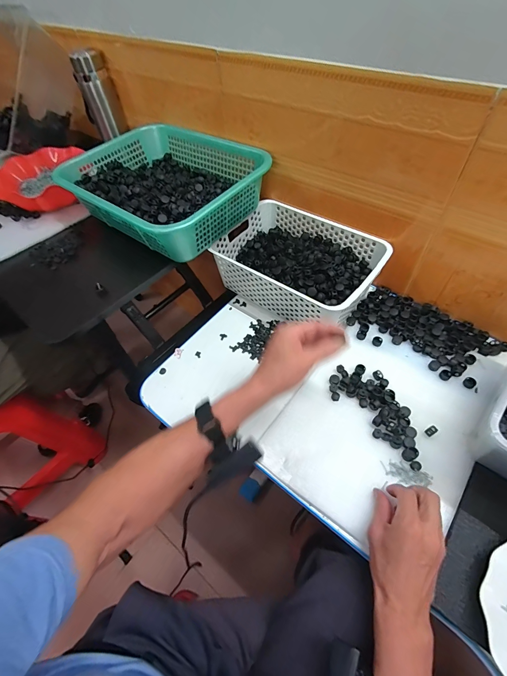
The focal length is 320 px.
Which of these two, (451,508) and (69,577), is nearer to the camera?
(69,577)

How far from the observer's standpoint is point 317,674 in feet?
1.12

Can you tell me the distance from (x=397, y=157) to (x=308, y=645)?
667 millimetres

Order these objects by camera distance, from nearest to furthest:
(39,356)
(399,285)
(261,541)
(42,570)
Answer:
1. (42,570)
2. (399,285)
3. (39,356)
4. (261,541)

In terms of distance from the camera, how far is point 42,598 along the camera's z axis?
0.24 metres

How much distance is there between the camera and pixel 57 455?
3.364 feet

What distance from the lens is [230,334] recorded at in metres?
0.63

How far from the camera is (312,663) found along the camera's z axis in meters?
0.35

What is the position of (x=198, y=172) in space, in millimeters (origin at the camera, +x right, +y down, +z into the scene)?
(-128, -385, 736)

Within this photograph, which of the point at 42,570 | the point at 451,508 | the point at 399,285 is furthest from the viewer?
the point at 399,285

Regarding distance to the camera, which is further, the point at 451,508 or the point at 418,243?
the point at 418,243

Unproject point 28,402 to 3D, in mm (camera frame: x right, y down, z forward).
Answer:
(-646, 184, 904)

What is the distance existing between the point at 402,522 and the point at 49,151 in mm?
1046

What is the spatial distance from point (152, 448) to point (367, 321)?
0.44 meters

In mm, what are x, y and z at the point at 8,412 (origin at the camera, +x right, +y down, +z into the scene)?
(-661, 201, 850)

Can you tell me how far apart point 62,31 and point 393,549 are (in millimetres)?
1183

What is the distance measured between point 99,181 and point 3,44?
952 millimetres

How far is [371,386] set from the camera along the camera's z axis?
519mm

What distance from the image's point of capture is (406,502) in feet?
1.25

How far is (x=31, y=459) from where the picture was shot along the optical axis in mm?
1156

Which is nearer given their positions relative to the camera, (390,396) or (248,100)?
(390,396)

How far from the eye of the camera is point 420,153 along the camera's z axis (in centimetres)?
45.7

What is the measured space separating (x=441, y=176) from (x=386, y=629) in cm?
57.2
